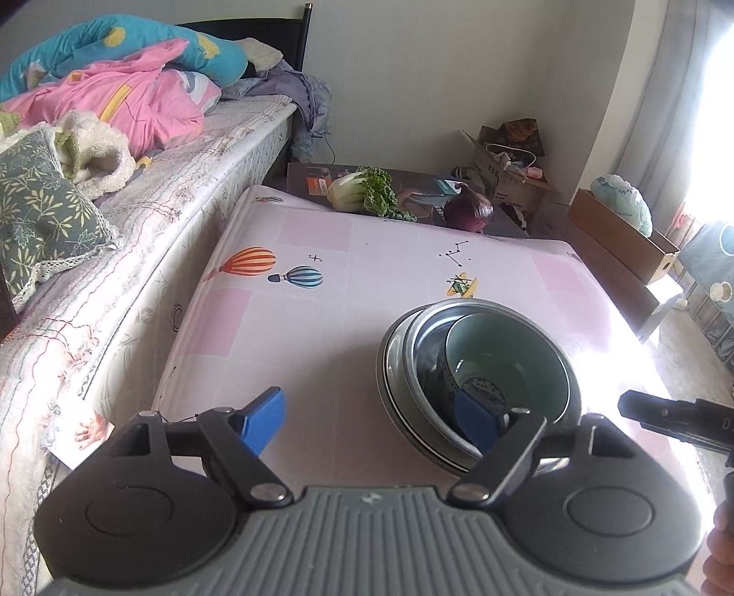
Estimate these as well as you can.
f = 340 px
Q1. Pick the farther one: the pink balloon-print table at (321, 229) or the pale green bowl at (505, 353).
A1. pink balloon-print table

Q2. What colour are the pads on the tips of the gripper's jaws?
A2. Blue

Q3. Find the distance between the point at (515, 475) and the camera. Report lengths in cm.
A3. 6.5

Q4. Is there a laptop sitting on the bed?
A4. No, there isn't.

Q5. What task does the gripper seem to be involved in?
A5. It seems to be handling or stacking bowls on a table.

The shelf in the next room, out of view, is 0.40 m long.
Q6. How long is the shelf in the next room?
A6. 0.40 m

